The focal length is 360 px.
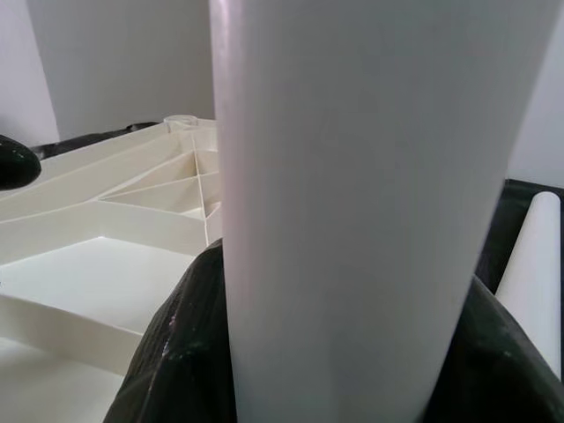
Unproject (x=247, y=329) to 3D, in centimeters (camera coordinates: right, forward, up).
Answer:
(-0.5, 5.5, -1.9)

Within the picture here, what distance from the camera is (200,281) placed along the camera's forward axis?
0.065 m

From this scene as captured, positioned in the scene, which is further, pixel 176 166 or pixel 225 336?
pixel 176 166

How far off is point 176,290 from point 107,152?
376 mm

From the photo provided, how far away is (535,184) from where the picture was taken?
15.78 inches

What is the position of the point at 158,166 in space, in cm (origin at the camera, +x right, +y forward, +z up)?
(-13.7, 39.1, 4.4)

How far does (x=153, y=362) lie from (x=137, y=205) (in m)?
0.258

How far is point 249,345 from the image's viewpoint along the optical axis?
56 millimetres

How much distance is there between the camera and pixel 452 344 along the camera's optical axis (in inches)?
2.29

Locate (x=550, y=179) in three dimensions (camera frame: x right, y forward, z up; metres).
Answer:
(0.298, 0.394, 0.030)

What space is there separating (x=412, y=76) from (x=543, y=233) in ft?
0.948

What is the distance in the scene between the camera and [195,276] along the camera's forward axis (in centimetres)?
6.6

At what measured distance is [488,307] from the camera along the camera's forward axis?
2.42 inches

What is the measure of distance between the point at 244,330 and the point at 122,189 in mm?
301

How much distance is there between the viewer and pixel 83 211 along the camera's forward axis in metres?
0.279

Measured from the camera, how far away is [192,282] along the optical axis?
0.215 feet

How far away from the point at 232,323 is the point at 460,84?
4.8 cm

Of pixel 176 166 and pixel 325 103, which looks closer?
pixel 325 103

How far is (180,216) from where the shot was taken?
26.9cm

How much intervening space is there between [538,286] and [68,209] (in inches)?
12.83

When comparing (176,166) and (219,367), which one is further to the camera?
(176,166)
